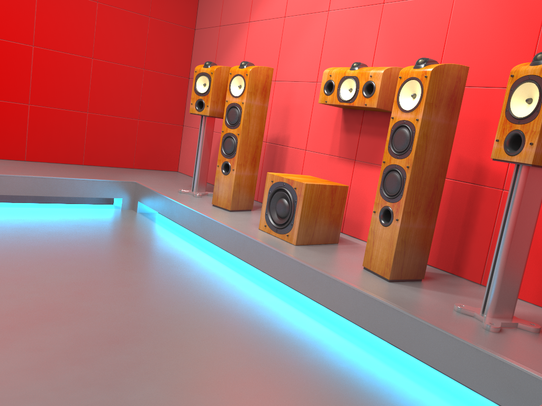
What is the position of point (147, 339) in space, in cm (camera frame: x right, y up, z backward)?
(-48, -53, -183)

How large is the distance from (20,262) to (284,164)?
77.9 inches

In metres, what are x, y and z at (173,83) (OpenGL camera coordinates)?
(-1.01, 1.24, -4.87)

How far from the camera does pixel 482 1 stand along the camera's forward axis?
2450 mm

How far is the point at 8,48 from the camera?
393cm

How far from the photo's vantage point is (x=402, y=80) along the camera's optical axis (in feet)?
7.27

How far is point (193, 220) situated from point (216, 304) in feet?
3.37

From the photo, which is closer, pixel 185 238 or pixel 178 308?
pixel 178 308

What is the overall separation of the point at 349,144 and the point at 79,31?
9.00 ft

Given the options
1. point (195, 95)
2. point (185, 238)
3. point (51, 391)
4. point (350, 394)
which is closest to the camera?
point (51, 391)

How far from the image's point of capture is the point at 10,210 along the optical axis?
343cm

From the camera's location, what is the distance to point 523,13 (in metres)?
2.29

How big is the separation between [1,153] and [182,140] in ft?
5.62

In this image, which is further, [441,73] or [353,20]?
[353,20]

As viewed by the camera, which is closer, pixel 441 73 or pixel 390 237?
pixel 441 73

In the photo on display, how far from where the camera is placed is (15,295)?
203 cm

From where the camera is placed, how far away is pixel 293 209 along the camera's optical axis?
2.65m

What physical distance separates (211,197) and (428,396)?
2.46 metres

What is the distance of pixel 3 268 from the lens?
232 centimetres

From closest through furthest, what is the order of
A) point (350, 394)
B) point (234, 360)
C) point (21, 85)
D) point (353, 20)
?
point (350, 394) → point (234, 360) → point (353, 20) → point (21, 85)

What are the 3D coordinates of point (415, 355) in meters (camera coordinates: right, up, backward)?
(0.56, -0.59, -1.81)

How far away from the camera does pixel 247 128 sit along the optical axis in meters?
3.27

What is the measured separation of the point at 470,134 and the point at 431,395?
1.39 meters
